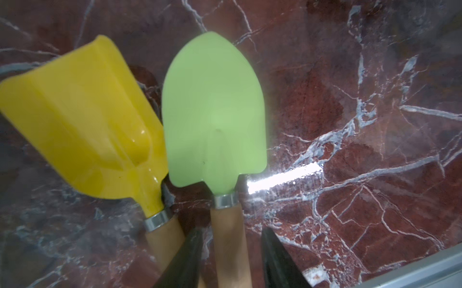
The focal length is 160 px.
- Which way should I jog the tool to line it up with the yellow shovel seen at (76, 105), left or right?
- left
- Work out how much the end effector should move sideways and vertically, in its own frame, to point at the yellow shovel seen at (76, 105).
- 3.6 inches to the left; 2.5 inches up
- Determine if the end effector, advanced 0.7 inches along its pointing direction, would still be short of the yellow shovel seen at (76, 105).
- yes
